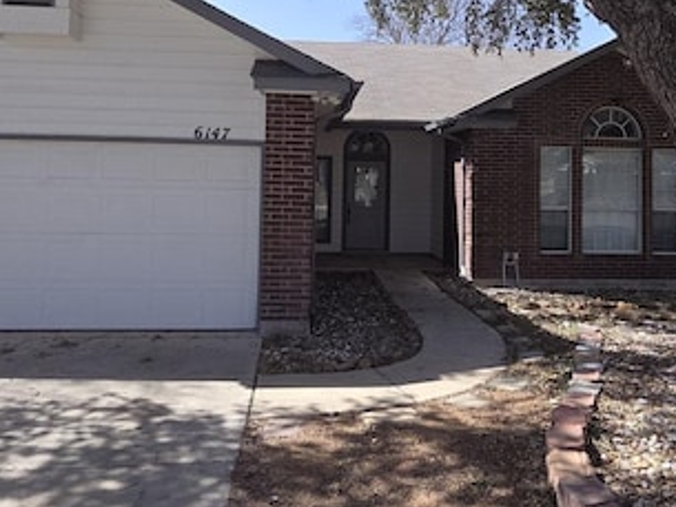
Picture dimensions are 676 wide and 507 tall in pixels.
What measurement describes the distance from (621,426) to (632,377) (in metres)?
1.37

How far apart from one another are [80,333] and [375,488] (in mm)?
4928

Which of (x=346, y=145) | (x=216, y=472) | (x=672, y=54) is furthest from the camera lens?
(x=346, y=145)

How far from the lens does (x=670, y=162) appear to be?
1277 cm

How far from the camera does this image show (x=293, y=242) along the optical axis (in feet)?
27.4

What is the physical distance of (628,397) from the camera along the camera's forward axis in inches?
223

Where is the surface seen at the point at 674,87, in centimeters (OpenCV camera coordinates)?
(163, -81, 357)

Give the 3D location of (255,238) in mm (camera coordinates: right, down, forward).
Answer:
(-898, -198, 8477)

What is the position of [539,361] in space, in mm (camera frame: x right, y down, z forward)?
(1947, 1015, 7440)

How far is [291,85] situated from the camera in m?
8.01

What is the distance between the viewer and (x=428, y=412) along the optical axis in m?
5.93

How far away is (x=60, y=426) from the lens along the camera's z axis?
565cm

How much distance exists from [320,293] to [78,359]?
4.60 m

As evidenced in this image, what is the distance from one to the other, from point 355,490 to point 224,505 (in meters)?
0.74

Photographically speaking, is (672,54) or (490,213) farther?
(490,213)

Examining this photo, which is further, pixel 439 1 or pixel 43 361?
pixel 439 1

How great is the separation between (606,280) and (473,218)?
248 centimetres

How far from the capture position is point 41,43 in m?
8.10

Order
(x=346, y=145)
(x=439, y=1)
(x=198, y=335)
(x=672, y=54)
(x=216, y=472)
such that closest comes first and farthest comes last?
(x=672, y=54), (x=216, y=472), (x=198, y=335), (x=439, y=1), (x=346, y=145)

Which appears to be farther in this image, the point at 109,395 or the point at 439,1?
the point at 439,1

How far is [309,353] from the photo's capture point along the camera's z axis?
25.5 ft

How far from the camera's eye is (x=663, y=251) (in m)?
13.0

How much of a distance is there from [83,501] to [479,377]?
12.1 feet
